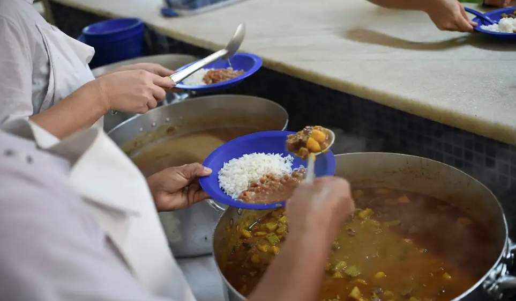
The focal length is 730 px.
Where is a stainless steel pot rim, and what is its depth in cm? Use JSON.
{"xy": [202, 98], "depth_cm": 159.2}
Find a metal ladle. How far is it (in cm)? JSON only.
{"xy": [214, 56], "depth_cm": 156.5}
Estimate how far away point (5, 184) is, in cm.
88.7
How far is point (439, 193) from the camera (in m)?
1.275
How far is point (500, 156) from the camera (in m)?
1.298
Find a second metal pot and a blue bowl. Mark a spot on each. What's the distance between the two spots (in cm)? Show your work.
Second metal pot: at (188, 120), depth ~ 163.1 cm
Blue bowl: at (258, 147), depth ~ 137.1 cm
Difference across the image ~ 16.6 cm
Depth difference = 163.1 - 137.1 = 26.0 cm
Straight-line distance = sqrt(difference across the image**2 + depth difference**2) = sqrt(16.6**2 + 26.0**2) = 30.8 cm
